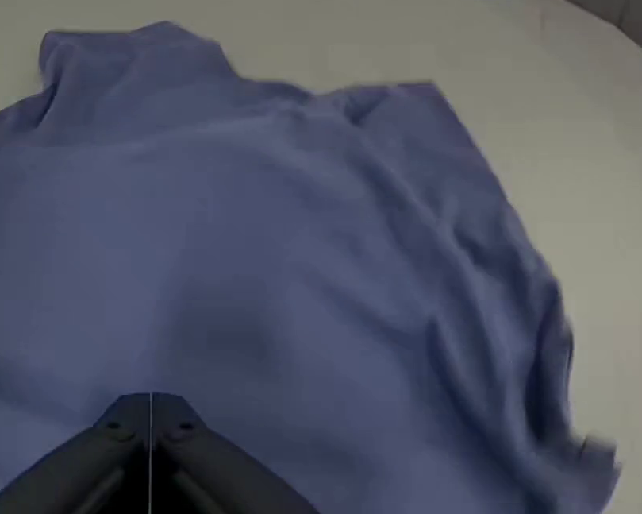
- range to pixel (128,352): 18.4cm
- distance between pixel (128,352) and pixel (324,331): 9.1cm
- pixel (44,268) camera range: 19.2cm
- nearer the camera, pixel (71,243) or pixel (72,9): Pixel (71,243)
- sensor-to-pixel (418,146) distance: 31.9cm
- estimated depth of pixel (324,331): 21.8cm
